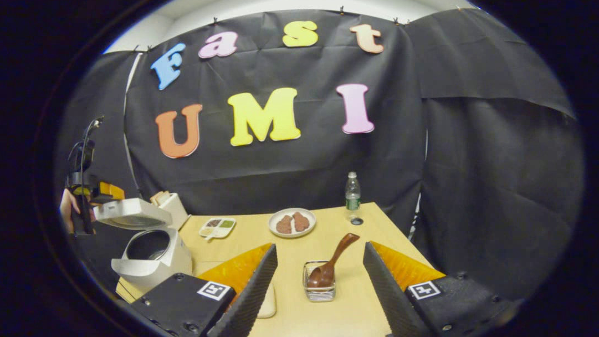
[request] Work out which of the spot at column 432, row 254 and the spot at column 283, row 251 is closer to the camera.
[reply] The nearer one is the spot at column 283, row 251.
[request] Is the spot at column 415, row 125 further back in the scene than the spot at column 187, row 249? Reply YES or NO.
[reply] YES.
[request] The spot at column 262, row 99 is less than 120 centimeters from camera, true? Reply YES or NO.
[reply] YES.
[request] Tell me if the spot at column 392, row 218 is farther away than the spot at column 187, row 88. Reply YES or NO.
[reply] YES.
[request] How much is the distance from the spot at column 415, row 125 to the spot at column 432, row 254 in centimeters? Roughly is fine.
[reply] Around 91 centimeters.
